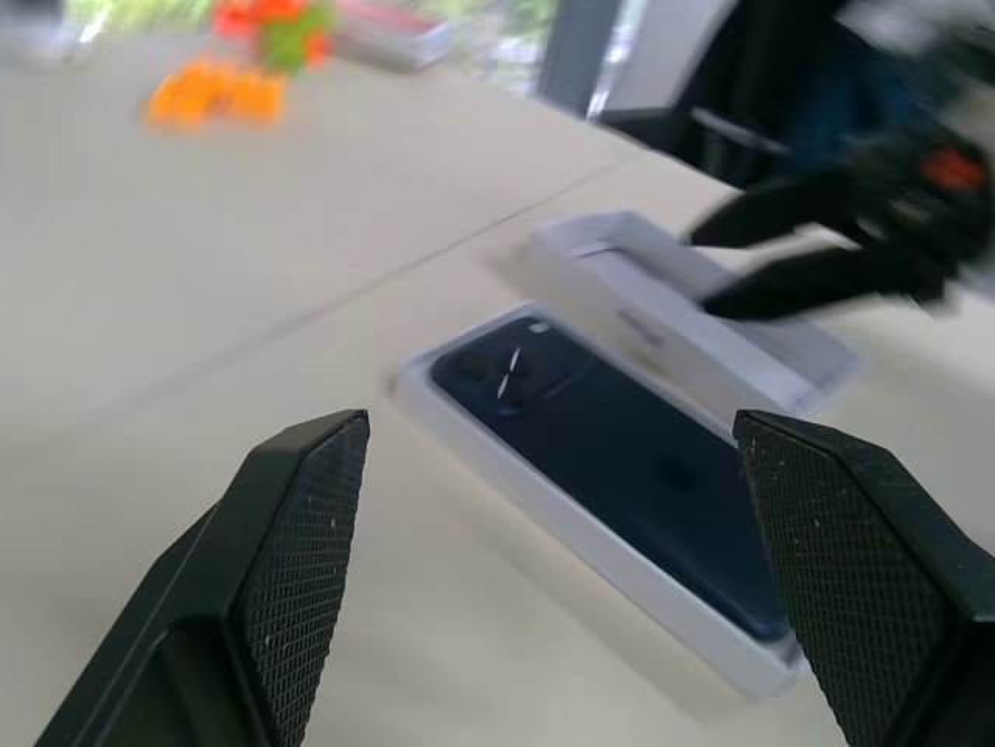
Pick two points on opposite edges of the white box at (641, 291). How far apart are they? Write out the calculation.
Physical size ≈ 18.5 cm
Endpoints: (540, 227), (818, 403)
Size in the image = √((818 - 540)² + (403 - 227)²) = 329 px
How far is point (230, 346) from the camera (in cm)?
25.5
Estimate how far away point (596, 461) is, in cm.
23.6
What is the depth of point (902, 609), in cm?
6.3
